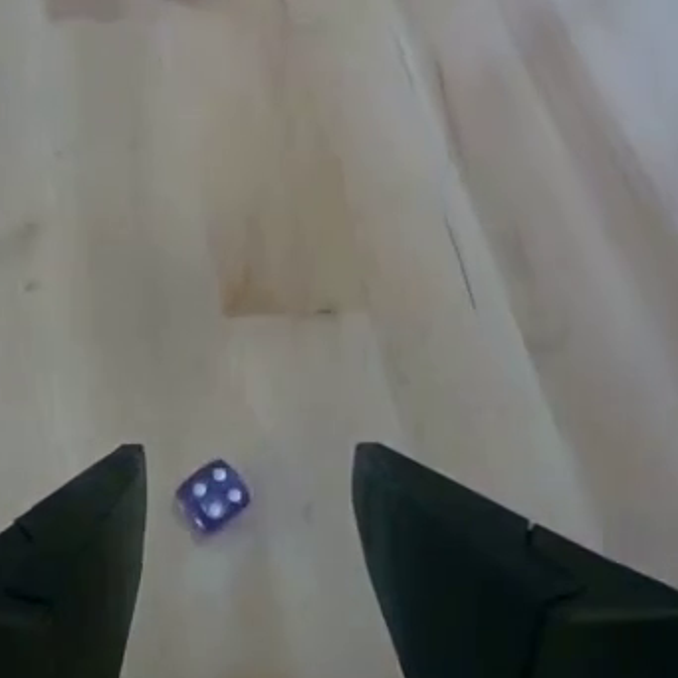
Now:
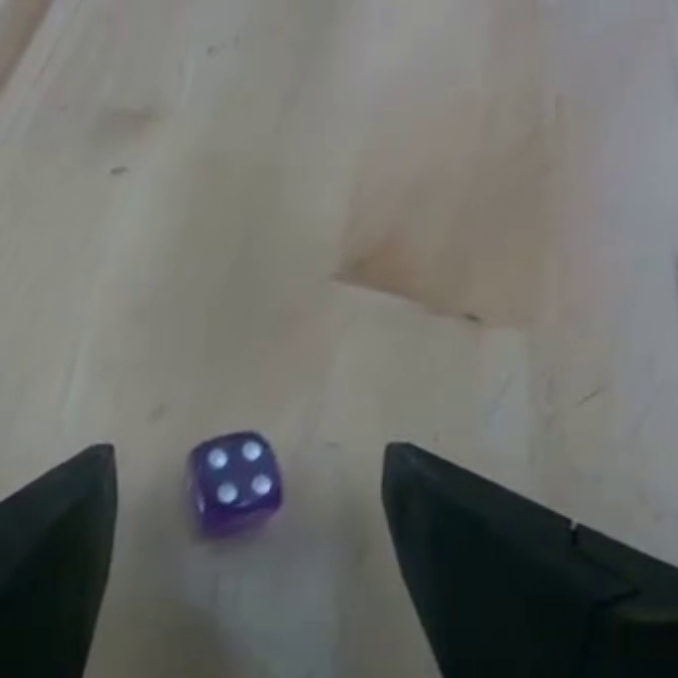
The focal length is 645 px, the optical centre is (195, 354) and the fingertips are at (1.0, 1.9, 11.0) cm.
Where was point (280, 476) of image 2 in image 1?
[245, 486]
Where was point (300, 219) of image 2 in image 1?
[180, 274]
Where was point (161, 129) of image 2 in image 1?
[47, 235]
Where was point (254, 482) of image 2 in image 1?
[229, 495]
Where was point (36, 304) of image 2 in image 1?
[15, 417]
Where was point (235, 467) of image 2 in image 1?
[212, 490]
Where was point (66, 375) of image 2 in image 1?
[62, 463]
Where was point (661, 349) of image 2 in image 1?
[455, 297]
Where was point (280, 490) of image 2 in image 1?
[248, 495]
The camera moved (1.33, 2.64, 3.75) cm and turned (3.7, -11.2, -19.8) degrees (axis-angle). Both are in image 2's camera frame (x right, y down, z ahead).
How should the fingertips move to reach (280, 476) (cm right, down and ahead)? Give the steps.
In image 1: (245, 486)
Lens distortion: small
With the camera's turn undone = (245, 486) rotated by (-3.7, 11.2, 19.8) degrees = (317, 565)
Disparity in y = 565 − 476 = 89 px
Pixels from centre = 565 − 354 = 211 px
Depth = (focal length × move down − pixels from centre × move ahead) ÷ disparity = (645 × 2.64 − 211 × 3.75) ÷ 89 = (1702.8 − 791.25) ÷ 89 = 911.55 ÷ 89 = 10.2 cm
Right of the camera = (x − centre x) × depth ÷ focal length = (280 − 195) × 10.2 ÷ 645 = 1.3 cm
Down from the camera = (y − centre y) × depth ÷ focal length = (476 − 354) × 10.2 ÷ 645 = 1.9 cm
Offset = (right, down, depth) − fingertips = (1.3, 1.9, 10.2) − (1.0, 1.9, 11.0) = (0.3, 0.0, -0.8) cm
Between the fingers? yes
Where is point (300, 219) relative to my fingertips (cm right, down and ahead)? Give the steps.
In image 1: (180, 274)
Lens distortion: small
With the camera's turn undone = (180, 274) rotated by (-3.7, 11.2, 19.8) degrees = (326, 336)
Disparity in y = 336 − 219 = 117 px
Pixels from centre = 336 − 354 = -18 px
Depth = (focal length × move down − pixels from centre × move ahead) ÷ disparity = (645 × 2.64 − (-18) × 3.75) ÷ 117 = (1702.8 − (-67.5)) ÷ 117 = 1770.3 ÷ 117 = 15.1 cm
Right of the camera = (x − centre x) × depth ÷ focal length = (300 − 195) × 15.1 ÷ 645 = 2.5 cm
Down from the camera = (y − centre y) × depth ÷ focal length = (219 − 354) × 15.1 ÷ 645 = -3.2 cm
Offset = (right, down, depth) − fingertips = (2.5, -3.2, 15.1) − (1.0, 1.9, 11.0) = (1.5, -5.1, 4.1) cm
Between the fingers? no
